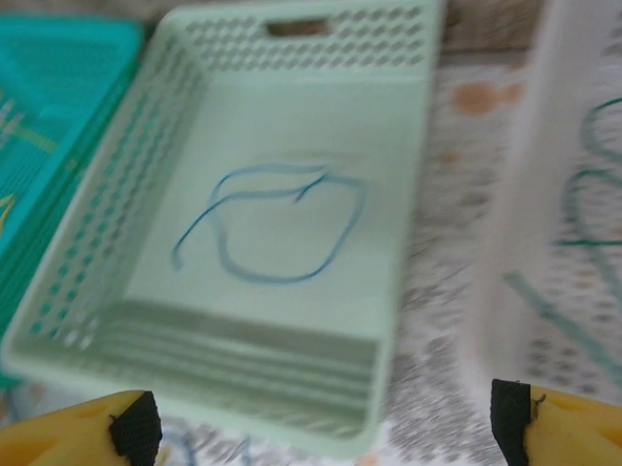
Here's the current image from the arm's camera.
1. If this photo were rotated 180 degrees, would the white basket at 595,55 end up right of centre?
no
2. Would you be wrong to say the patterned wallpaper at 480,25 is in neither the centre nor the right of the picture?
yes
